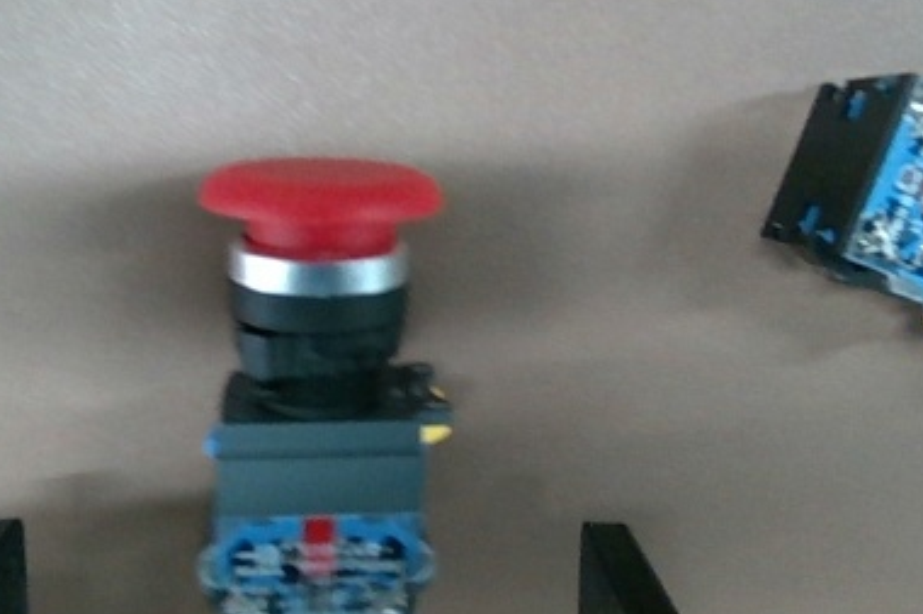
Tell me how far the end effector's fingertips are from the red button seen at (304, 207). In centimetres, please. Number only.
6.4
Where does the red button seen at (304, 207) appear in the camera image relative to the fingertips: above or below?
above
